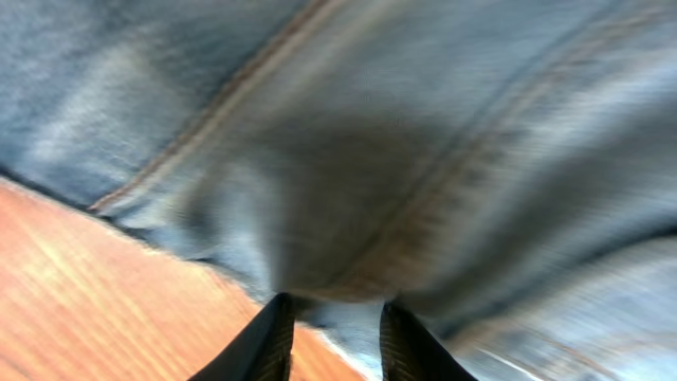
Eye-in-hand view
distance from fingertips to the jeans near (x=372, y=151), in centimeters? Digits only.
4.6
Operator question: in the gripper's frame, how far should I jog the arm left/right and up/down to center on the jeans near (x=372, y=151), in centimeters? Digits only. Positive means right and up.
(1.0, 4.0)
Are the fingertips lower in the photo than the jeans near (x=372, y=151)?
yes
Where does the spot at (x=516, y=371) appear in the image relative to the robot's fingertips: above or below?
below
